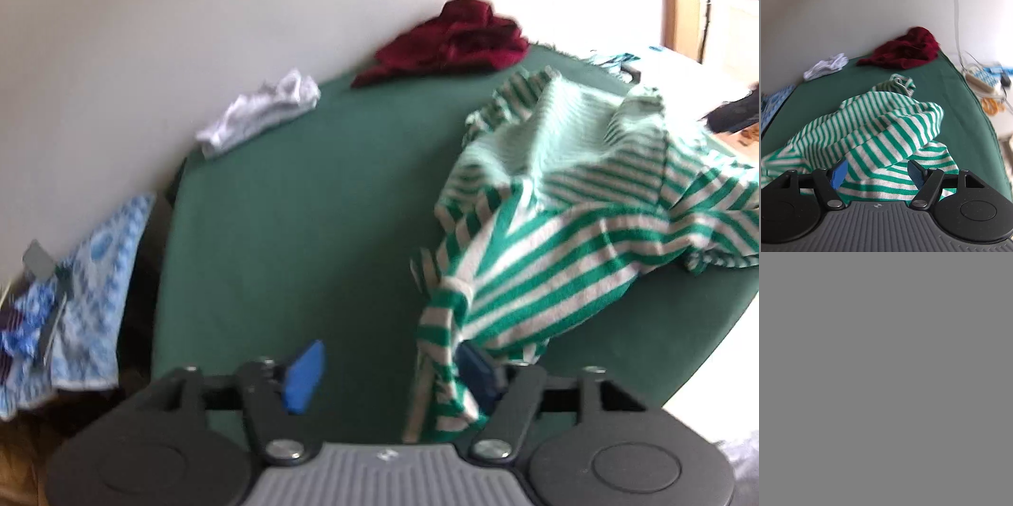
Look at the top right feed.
lens-to-green table @ [965, 108] distance (centimeters) = 31.7
the point at [877, 55] or the point at [775, 187] farther away = point at [877, 55]
the white garment @ [827, 66] depth value (centimeters) = 61.8
est. distance the green table @ [965, 108] to the white garment @ [827, 66] (centimeters) = 61.8
the point at [903, 46] distance to camera (centimeters) = 50.7
the point at [820, 223] distance from viewpoint (centimeters) = 4.2
the point at [904, 57] camera depth (centimeters) = 50.6
